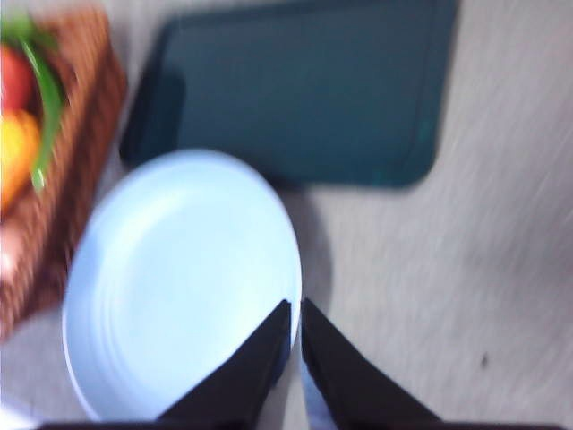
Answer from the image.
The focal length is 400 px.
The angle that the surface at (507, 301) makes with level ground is 0 deg.
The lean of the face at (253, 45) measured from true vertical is 89 deg.
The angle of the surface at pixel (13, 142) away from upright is 40 deg.
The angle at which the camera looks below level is 60 deg.
